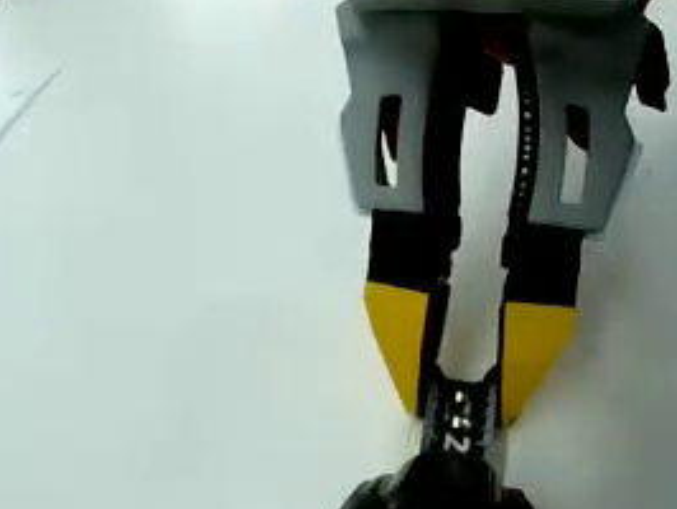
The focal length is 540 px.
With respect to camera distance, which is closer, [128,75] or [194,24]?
[128,75]

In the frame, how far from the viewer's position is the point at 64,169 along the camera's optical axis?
33.5 centimetres

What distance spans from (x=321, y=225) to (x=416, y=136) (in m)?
0.101

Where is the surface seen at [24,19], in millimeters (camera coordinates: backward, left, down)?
(-694, 510, -384)

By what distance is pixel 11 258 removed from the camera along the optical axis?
0.287 meters

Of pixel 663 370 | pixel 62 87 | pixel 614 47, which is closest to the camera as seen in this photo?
pixel 614 47

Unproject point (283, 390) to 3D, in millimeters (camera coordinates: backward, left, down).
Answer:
(-195, 21, 50)

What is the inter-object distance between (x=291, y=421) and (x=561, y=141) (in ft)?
0.425

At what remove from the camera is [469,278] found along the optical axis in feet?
0.698

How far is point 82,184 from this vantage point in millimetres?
316

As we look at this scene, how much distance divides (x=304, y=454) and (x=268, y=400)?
2.6 cm

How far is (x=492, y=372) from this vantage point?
16.9 centimetres

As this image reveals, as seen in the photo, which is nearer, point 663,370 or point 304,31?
point 663,370

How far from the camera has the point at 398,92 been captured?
0.497 ft

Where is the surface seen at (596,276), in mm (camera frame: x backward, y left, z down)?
(-202, -104, 7)

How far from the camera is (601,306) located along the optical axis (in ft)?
0.632

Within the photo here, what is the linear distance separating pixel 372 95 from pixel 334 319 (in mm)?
93

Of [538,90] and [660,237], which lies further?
[660,237]

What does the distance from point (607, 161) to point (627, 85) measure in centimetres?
2.2

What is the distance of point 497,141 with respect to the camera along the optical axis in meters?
0.265

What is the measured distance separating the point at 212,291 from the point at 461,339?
110 millimetres

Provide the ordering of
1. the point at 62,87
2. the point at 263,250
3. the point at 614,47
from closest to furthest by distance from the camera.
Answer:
the point at 614,47
the point at 263,250
the point at 62,87

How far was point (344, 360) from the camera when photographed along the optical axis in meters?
0.199
